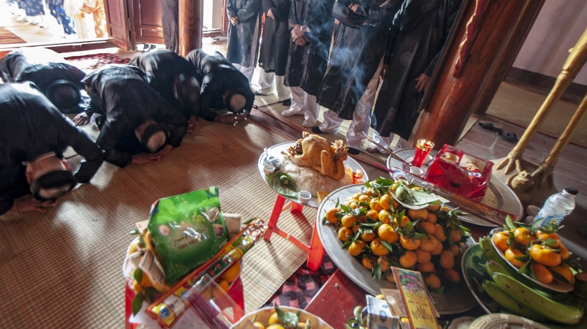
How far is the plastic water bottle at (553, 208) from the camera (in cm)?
158.6
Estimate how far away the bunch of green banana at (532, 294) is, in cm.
97.5
